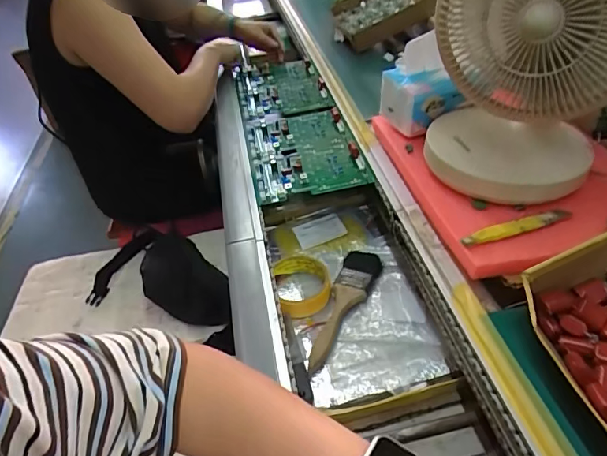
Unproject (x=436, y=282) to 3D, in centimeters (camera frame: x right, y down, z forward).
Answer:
(14.7, 6.1, 51.6)

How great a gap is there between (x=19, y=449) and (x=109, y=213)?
805 millimetres

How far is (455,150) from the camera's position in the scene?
570mm

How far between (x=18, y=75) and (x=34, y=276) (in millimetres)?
2015

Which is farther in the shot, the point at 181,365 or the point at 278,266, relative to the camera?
the point at 278,266

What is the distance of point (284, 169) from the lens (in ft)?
2.294

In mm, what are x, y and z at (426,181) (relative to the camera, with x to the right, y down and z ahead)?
(159, -59, 600)

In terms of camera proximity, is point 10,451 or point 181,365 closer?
point 10,451

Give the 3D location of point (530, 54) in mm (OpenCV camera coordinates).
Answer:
(226, -172, 463)

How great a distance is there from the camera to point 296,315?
1.973 ft

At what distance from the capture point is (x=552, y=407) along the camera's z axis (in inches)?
14.99

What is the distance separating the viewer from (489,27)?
48.1cm

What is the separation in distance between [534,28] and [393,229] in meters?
0.276

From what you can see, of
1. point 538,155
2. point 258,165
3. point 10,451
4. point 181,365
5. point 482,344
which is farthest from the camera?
point 258,165

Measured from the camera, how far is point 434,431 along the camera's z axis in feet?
1.532

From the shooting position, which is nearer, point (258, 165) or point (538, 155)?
point (538, 155)

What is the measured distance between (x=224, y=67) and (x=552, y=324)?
76.9 centimetres

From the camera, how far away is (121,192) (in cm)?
96.5

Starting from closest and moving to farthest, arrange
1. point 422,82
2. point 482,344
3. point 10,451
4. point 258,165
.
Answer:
point 10,451 < point 482,344 < point 422,82 < point 258,165

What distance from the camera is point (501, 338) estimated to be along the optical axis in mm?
439

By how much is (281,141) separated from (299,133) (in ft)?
0.143

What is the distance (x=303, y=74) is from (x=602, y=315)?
67.5 cm

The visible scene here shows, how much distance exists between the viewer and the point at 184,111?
2.952ft
